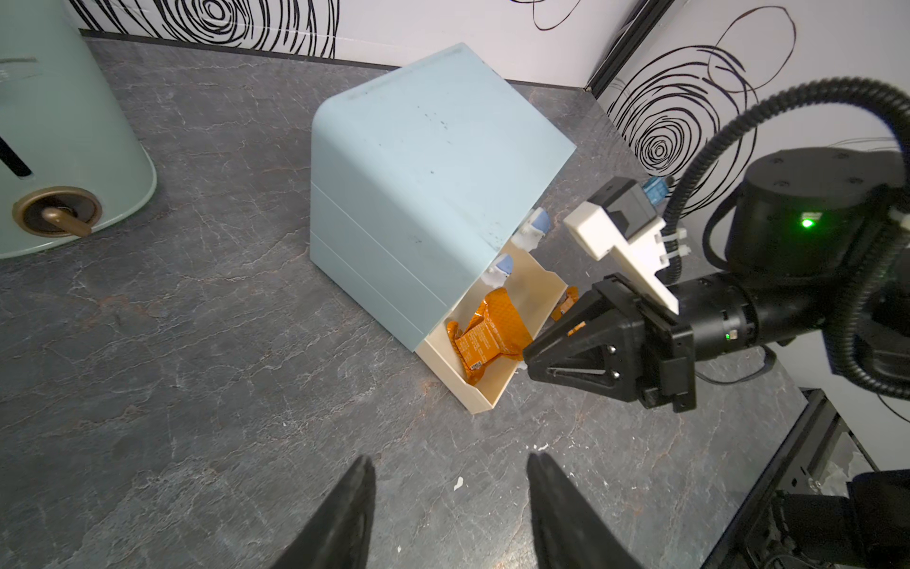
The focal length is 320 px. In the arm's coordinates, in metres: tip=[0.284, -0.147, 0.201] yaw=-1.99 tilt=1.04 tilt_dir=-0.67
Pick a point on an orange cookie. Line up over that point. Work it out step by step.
Orange cookie: at (492, 329)
Spot straight below the gripper: (357, 476)
Error right in the picture ≈ 0.102 m
Error up in the picture ≈ 0.111 m
Picture right, in the arm's axes = (cos(yaw), sin(yaw)) = (cos(-1.99), sin(-1.99)) = (-0.407, -0.913)
Picture up, in the arm's axes = (-sin(yaw), cos(yaw)) = (0.913, -0.407)
Move = error right × picture right + error up × picture up = 0.102 × (-0.407, -0.913) + 0.111 × (0.913, -0.407) = (0.060, -0.138) m
Target = tip + move = (0.284, -0.147) + (0.060, -0.138) = (0.344, -0.285) m
Length of the move = √(0.060² + (-0.138)²) = 0.150 m
Lined up before the move (within 0.02 m)? 0.150 ≥ 0.02, so no
